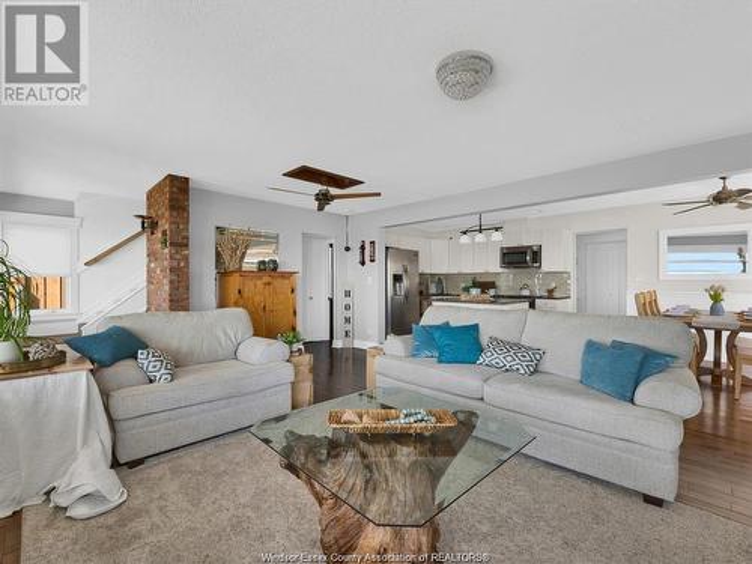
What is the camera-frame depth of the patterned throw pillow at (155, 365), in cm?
257.0
